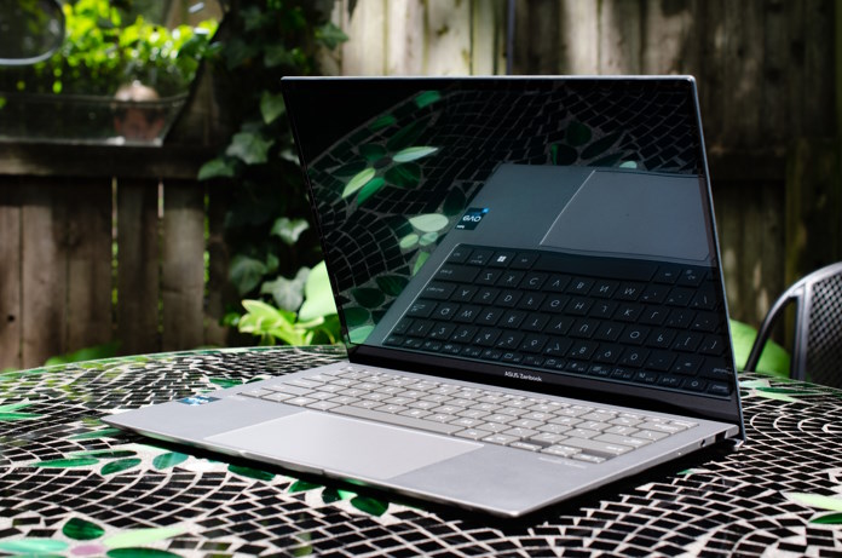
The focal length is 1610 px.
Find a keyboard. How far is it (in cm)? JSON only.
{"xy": [474, 413], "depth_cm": 92.1}
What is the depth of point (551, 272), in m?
0.962
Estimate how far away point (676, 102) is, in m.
0.865
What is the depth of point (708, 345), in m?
0.908
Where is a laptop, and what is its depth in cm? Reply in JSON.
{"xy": [496, 291], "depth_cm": 99.1}
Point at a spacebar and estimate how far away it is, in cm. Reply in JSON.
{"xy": [397, 419], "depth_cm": 91.5}
